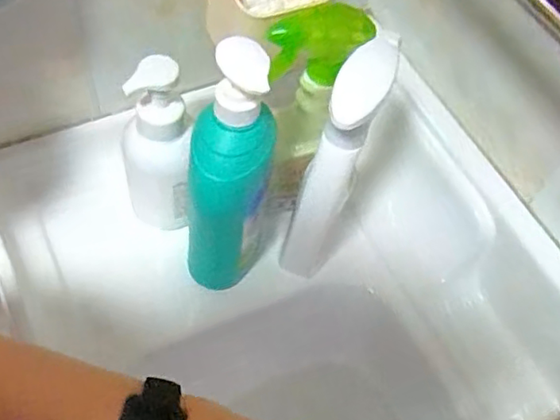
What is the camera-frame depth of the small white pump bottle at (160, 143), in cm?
57.6
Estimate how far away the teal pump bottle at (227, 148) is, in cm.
51.1
